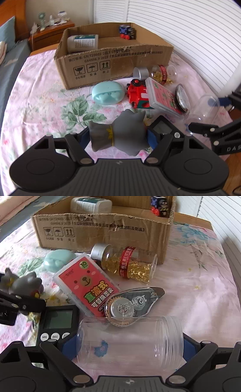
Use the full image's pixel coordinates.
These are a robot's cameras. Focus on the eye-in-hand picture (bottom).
Given pixel (212,317) and pixel (76,384), the farther one from the lens is pixel (212,317).
Between pixel (158,341) and pixel (199,309), the more distant from the lens is pixel (199,309).
Looking through the camera, pixel (37,246) is about 314 mm away.
The z-distance from the camera to pixel (227,212) is 426 mm.
Relative to the camera, pixel (123,260) sits at a depth of 215 mm.
